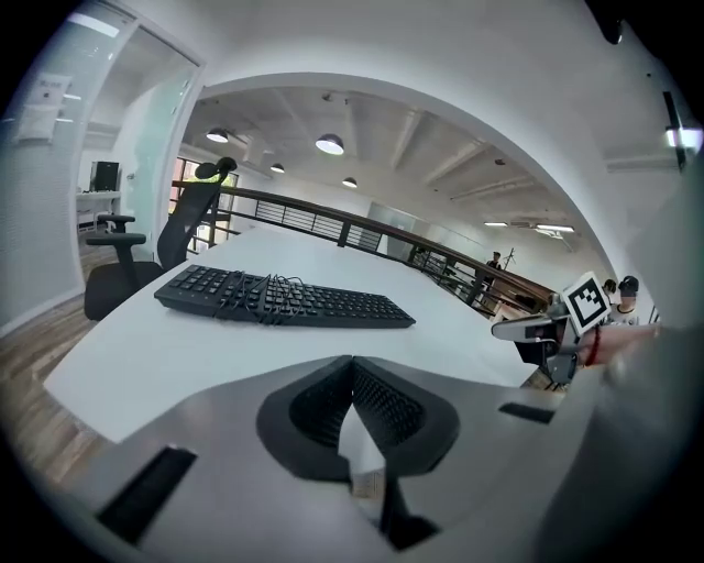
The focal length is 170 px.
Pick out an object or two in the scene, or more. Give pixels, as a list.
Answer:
- thin dark cord (257, 287)

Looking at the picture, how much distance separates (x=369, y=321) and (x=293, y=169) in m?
6.83

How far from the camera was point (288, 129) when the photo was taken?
350.7 cm

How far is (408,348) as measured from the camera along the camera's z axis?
0.27 metres

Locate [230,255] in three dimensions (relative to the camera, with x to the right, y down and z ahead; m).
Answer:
(-0.330, -0.062, 0.391)

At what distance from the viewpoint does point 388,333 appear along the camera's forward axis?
293mm

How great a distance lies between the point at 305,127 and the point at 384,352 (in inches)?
212.08

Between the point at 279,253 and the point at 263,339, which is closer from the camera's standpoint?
the point at 263,339

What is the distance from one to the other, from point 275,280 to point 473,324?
0.58 meters

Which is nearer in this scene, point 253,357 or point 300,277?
point 253,357

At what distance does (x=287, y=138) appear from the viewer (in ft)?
12.86

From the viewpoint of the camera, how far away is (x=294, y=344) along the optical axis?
0.20 m

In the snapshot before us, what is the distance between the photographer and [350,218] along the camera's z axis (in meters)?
1.22

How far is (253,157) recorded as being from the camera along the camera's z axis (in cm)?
367.2

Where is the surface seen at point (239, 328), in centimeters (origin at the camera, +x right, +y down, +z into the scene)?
(-15.1, 6.7, 19.3)

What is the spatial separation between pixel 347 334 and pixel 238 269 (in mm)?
280

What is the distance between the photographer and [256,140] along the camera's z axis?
3.48 metres
